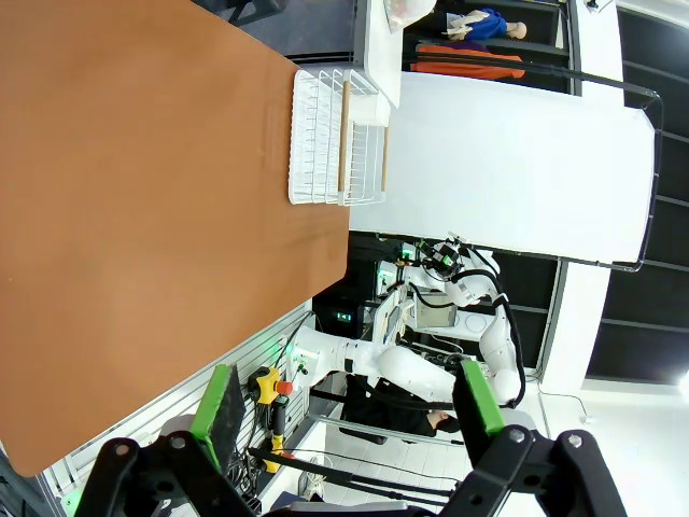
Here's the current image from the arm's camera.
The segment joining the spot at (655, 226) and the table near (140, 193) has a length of 491.7 cm.
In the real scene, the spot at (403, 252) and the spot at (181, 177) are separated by 200.7 cm, point to point.
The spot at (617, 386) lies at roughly 386.8 cm from the camera.
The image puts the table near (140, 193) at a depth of 45.3 cm.
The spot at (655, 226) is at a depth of 348.3 cm.
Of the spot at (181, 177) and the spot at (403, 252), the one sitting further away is the spot at (403, 252).
